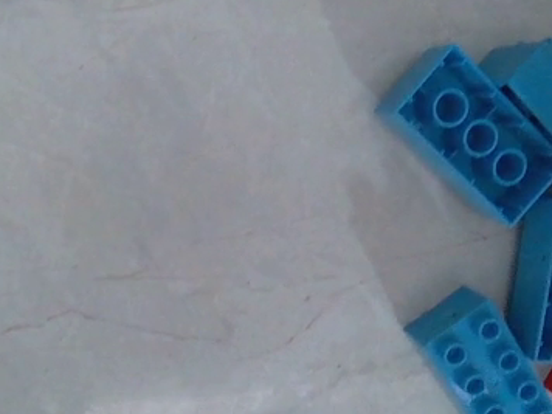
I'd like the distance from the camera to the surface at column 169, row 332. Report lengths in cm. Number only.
23.5
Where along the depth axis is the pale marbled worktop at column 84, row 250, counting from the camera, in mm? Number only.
222
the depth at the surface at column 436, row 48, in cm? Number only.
22.4
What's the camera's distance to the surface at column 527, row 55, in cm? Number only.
21.7
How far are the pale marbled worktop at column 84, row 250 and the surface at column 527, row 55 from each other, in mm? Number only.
171
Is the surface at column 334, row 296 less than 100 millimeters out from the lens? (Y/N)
N
